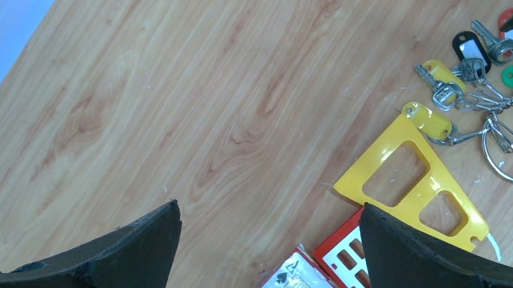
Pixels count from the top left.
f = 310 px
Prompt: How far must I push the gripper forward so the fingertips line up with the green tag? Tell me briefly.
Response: Something like 16.9 cm.

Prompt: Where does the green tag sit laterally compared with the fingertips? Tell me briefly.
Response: Roughly 22.4 cm right for the green tag.

